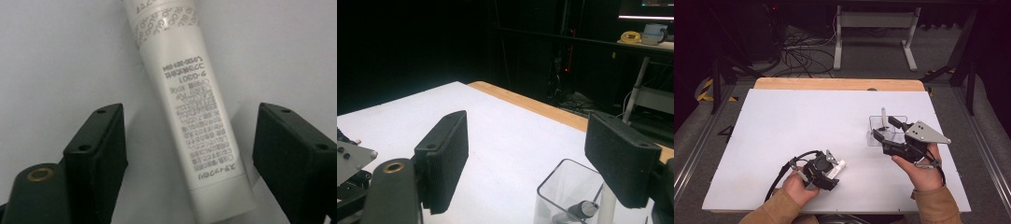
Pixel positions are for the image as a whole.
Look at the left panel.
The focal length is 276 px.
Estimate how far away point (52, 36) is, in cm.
11.2
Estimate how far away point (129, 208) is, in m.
0.104
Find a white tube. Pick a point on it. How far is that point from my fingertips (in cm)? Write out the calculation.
Where the fingertips would meet: at (196, 141), depth ≈ 11.2 cm
White tube: at (191, 112), depth ≈ 8.8 cm
Ahead = object depth - fingertip depth = 8.8 - 11.2 = -2.4 cm
Right of the fingertips ≈ -0.4 cm
Down from the fingertips ≈ -1.0 cm
Distance = √(ahead² + right² + down²) = √((-2.4)² + (-0.4)² + (-1.0)²) = 2.6 cm
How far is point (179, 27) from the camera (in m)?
0.090
